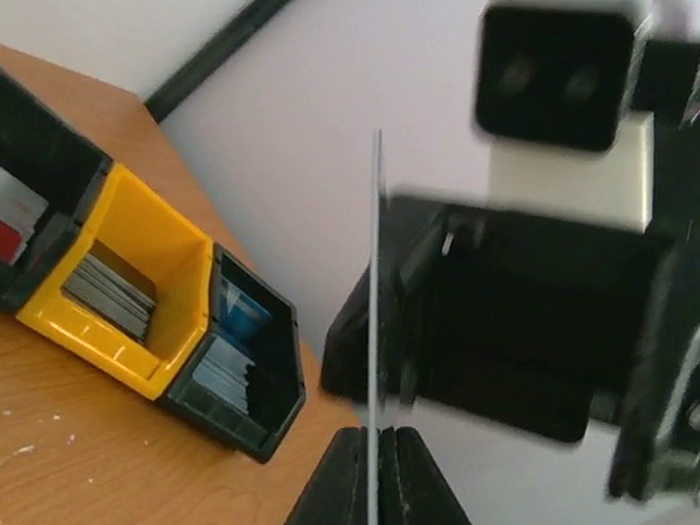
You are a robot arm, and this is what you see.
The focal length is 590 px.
For point (241,52) and point (38,228), which is farther from the camera?
(A) point (241,52)
(B) point (38,228)
A
Which one's further back, point (254,190) or point (572,437)?
(A) point (572,437)
(B) point (254,190)
B
Depth of point (190,395) from the viewer?
(A) 48 centimeters
(B) 98 centimeters
A
Identify the one closer to the camera: point (406,446) or point (60,70).
(A) point (406,446)
(B) point (60,70)
A
I want to know how far point (572,437) is from point (254,190).
(A) 162 centimeters
(B) 76 centimeters
B
